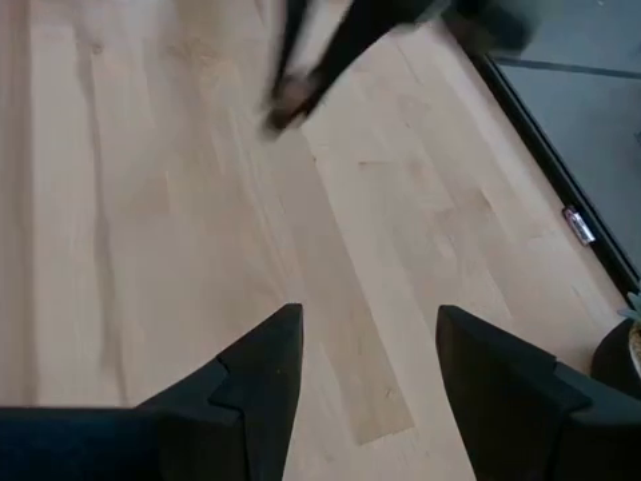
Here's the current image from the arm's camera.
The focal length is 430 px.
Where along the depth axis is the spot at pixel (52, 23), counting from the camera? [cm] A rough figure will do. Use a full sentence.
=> The range from the camera to the spot at pixel (52, 23) is 42 cm.
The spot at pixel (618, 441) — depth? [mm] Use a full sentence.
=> In camera coordinates, the spot at pixel (618, 441) has a depth of 47 mm.
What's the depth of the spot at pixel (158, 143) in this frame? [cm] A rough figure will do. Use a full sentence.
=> The distance from the camera to the spot at pixel (158, 143) is 38 cm.
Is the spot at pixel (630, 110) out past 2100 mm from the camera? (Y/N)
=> Y
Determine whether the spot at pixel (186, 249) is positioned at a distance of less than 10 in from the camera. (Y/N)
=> N
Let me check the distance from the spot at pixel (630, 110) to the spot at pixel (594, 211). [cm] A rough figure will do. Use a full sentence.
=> The estimated distance from the spot at pixel (594, 211) to the spot at pixel (630, 110) is 277 cm.
